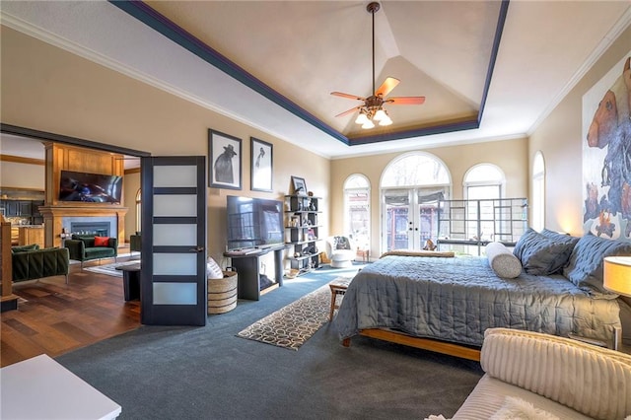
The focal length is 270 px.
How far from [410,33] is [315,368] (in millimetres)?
4158

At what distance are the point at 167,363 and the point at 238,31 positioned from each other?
3432 millimetres

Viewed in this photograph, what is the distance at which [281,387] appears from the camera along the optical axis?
6.98 ft

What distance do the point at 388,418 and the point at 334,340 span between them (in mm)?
1115

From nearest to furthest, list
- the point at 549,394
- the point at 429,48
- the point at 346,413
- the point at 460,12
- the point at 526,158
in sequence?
the point at 549,394, the point at 346,413, the point at 460,12, the point at 429,48, the point at 526,158

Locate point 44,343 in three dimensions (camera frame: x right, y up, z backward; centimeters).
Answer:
(-281, -138, -283)

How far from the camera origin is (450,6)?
296 centimetres

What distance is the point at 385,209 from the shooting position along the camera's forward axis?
23.0 feet

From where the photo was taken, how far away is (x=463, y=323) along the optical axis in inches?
91.0

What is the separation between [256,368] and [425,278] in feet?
5.67

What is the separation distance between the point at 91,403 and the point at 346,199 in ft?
22.3

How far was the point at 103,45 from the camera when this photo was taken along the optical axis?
8.99 feet

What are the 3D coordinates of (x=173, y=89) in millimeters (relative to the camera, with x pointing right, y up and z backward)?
(-1902, 1613, -3650)

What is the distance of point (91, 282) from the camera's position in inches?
208

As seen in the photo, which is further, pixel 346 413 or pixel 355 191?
pixel 355 191

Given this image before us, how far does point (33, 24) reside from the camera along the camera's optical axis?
241 cm

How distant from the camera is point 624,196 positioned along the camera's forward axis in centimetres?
224

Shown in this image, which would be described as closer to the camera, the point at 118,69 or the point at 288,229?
the point at 118,69

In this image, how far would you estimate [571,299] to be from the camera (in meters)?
2.06

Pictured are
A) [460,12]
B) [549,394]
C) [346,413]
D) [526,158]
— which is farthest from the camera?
[526,158]

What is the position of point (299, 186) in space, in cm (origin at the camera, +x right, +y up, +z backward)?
(-37, 52, -618)

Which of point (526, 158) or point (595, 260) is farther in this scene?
point (526, 158)

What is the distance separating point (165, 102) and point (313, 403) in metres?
3.80
